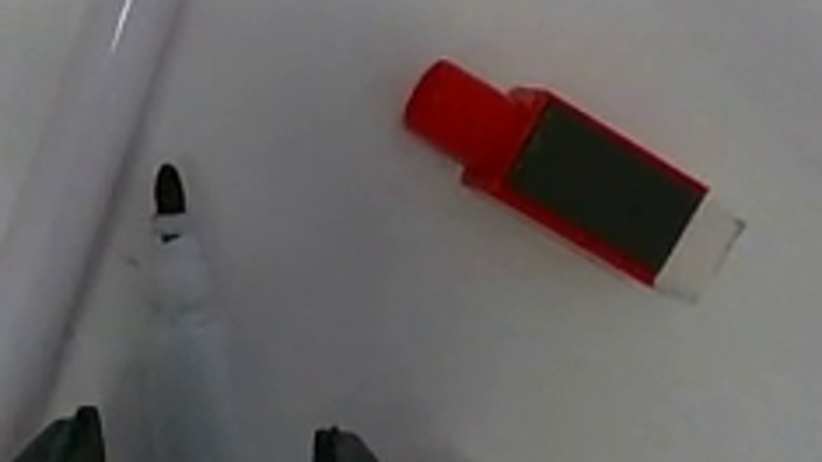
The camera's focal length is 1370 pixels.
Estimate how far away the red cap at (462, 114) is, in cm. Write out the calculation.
Actual size ≈ 1.3 cm
Opposite edges: (417, 84), (516, 150)
Size in pixels = √((516 - 417)² + (150 - 84)²) = 119 px
Distance from the camera = focal length · actual size / size in pixels = 1370 · 1.3 / 119 = 15.0 cm
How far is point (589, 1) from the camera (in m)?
0.160
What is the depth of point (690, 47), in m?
0.163
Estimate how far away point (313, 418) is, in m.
0.164
